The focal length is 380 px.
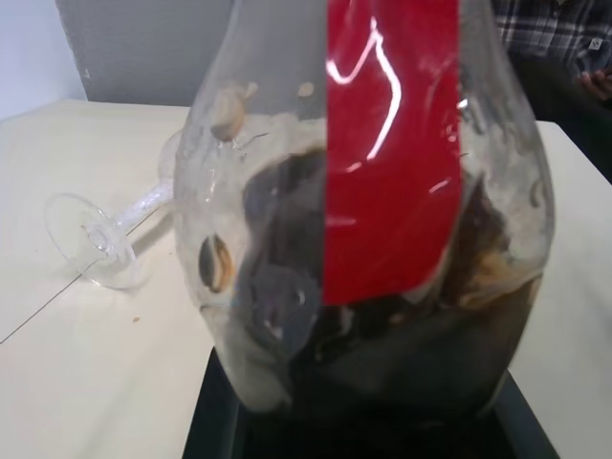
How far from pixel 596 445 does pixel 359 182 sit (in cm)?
16.8

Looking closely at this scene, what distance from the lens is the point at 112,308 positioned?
245 mm

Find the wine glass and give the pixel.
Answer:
(105, 235)

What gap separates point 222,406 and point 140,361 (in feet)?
0.556

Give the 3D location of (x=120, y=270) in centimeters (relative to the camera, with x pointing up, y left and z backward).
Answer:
(-3.1, 13.6, -27.3)

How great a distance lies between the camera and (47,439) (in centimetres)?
17.3

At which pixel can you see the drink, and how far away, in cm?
(402, 353), 6.7 cm

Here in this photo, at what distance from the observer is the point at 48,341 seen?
22.3 cm

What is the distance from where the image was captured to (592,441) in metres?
0.164

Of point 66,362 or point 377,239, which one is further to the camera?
point 66,362

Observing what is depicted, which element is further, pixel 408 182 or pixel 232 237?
pixel 232 237

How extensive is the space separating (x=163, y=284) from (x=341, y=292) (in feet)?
0.658

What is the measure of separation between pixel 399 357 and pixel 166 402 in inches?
6.35

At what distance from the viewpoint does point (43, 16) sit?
0.675 metres

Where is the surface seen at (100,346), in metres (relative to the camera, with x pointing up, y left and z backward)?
(-0.069, 0.121, -0.219)

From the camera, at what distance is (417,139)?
0.297ft

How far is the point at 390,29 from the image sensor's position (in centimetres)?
8.3

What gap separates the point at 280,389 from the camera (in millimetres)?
67
